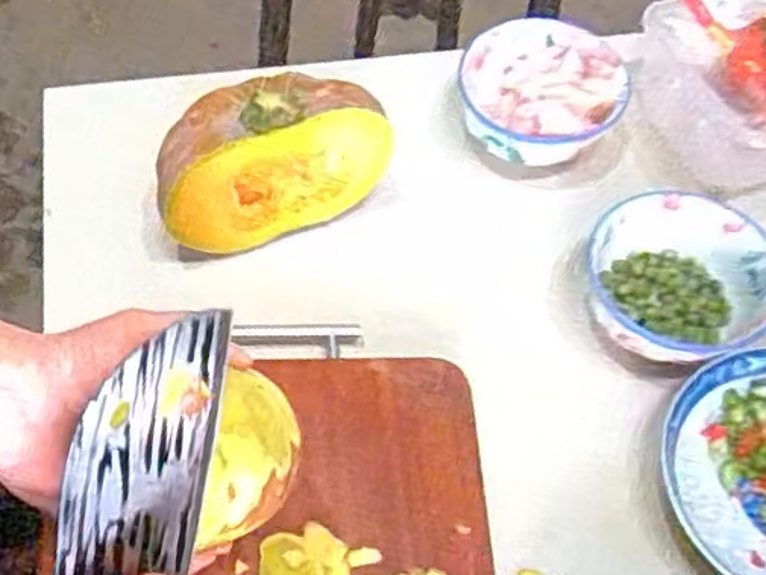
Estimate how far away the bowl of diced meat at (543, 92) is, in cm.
68.8
